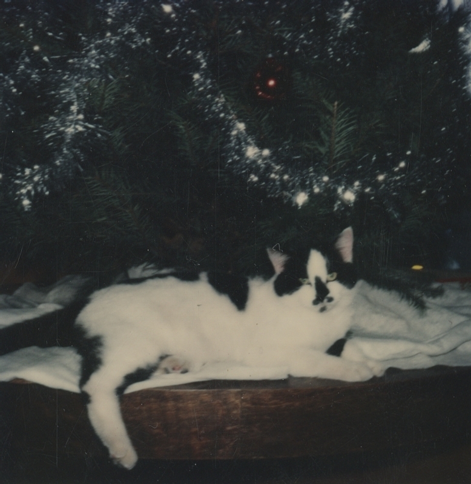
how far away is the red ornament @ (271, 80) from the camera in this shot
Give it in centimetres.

approx. 96.9 cm

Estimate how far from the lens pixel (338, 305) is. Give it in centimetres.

approx. 107.8 cm

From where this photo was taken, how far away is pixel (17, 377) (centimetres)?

approx. 102.1 cm

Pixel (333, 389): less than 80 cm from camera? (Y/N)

N

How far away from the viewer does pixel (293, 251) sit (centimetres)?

approx. 106.8 cm

